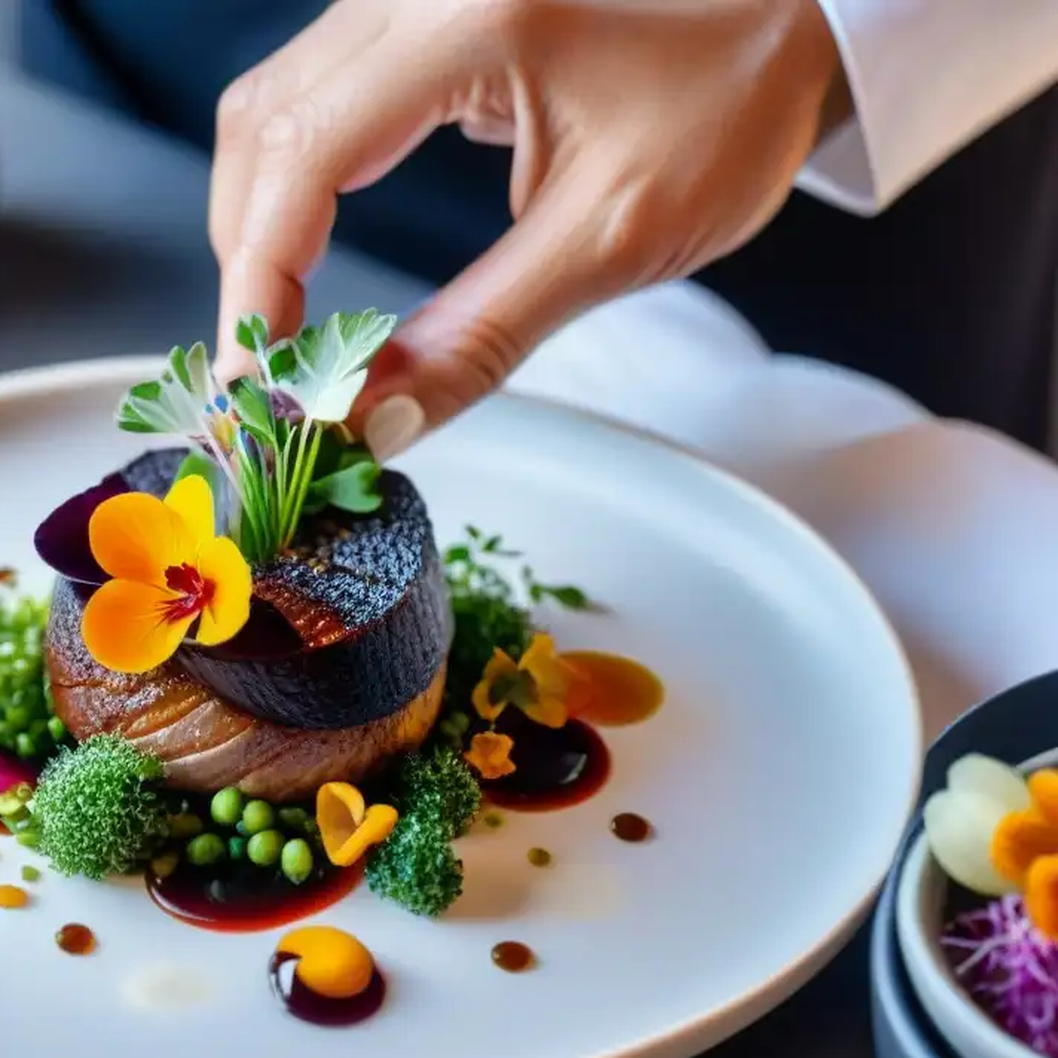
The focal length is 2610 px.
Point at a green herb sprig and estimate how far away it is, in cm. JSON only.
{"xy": [271, 425], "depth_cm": 50.5}
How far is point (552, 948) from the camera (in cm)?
48.6
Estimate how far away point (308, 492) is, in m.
0.525
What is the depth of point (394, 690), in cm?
50.5
